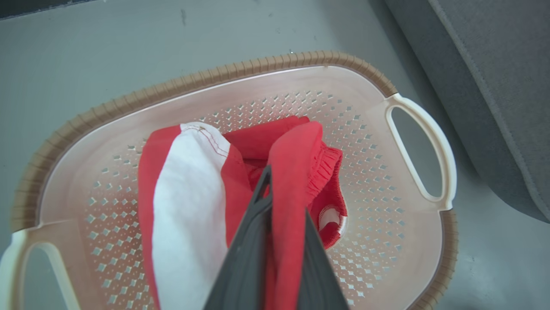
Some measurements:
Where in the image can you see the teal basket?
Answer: Not in view
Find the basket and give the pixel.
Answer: (300, 60)
